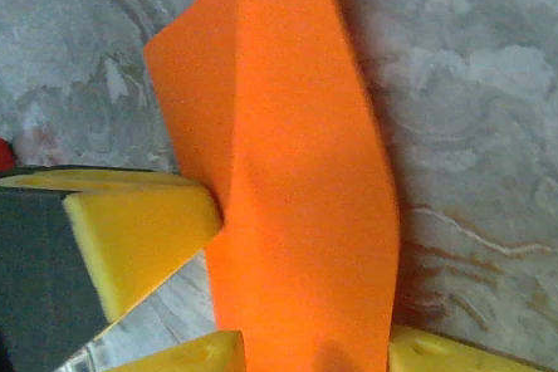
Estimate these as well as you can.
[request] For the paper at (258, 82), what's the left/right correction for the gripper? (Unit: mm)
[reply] My estimate is 11 millimeters to the left.
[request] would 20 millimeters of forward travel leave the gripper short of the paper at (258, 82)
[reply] yes
